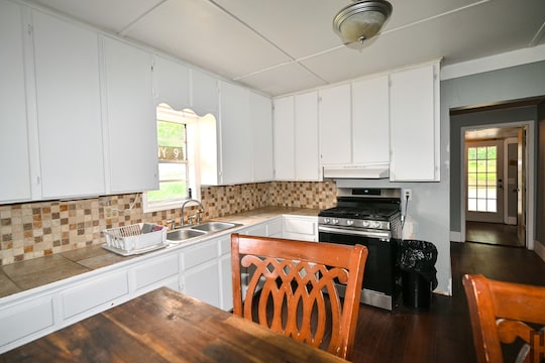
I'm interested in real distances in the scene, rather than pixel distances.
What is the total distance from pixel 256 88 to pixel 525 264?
171 inches

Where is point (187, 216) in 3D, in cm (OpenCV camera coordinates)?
(-91, 37, 280)

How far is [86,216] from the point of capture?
199cm

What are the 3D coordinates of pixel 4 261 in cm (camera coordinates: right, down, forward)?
(-166, 50, 161)

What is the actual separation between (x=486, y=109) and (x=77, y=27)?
5430 mm

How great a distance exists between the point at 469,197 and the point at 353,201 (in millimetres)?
5566

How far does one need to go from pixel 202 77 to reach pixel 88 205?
1538 mm

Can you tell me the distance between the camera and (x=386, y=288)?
258 cm

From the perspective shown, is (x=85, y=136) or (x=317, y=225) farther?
(x=317, y=225)

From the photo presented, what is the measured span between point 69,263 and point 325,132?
2.77m

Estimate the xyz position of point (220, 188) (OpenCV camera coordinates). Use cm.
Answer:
(-64, 8, 324)

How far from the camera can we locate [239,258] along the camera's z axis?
1.21 m

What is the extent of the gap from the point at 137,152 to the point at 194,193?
949mm

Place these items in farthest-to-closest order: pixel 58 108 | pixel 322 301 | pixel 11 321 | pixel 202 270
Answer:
pixel 202 270
pixel 58 108
pixel 11 321
pixel 322 301

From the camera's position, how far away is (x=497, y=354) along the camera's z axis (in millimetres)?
667

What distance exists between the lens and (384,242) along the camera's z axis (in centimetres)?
258

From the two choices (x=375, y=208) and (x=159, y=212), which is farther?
(x=375, y=208)

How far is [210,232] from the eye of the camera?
2399mm

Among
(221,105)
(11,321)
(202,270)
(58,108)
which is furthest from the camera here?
(221,105)

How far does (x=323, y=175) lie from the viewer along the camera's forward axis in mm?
3352

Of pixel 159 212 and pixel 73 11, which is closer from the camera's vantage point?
pixel 73 11

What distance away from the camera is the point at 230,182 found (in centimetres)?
300

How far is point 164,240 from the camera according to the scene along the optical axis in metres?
2.03
